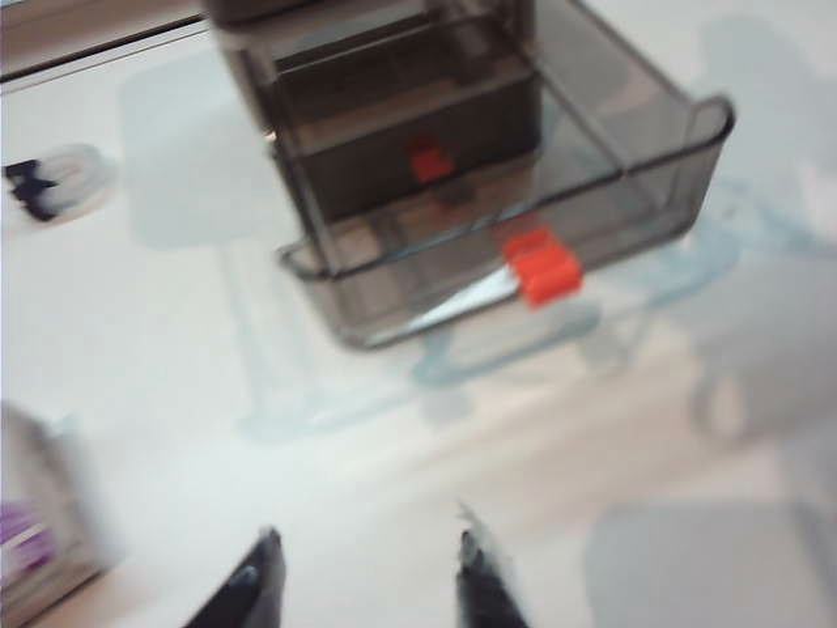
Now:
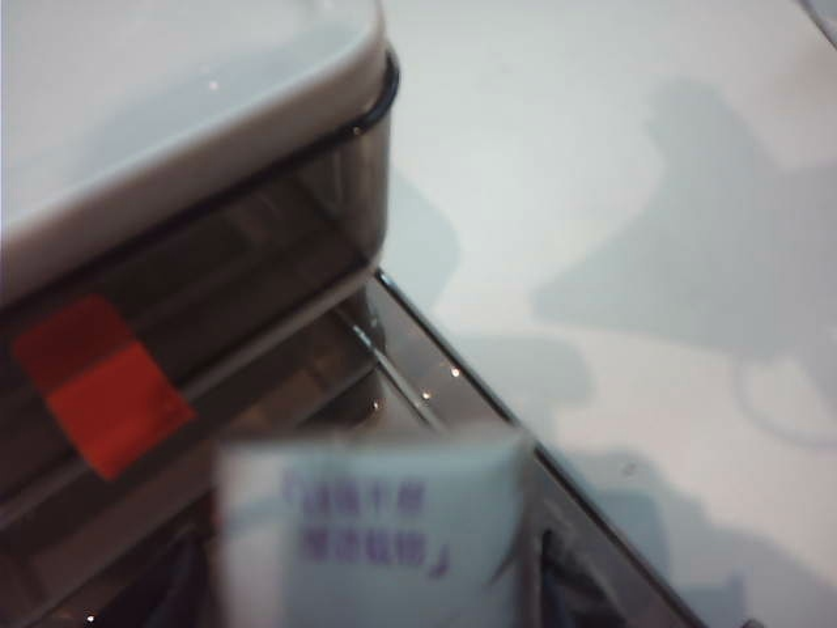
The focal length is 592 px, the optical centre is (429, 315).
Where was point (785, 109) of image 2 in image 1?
out of view
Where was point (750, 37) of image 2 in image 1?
out of view
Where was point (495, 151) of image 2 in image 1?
[672, 27]
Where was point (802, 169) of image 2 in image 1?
out of view
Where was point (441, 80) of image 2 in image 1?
out of view
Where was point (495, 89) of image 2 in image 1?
out of view
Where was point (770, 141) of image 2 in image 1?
out of view
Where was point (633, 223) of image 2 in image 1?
[785, 73]
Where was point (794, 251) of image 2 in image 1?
out of view
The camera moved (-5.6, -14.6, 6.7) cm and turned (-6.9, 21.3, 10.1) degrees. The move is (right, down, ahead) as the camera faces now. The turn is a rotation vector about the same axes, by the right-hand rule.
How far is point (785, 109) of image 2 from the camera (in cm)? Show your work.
Match in image 1: out of view, so can't triangulate
Depth ≈ 31.5 cm
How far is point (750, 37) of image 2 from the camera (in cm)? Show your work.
Match in image 1: out of view, so can't triangulate
Depth ≈ 34.3 cm
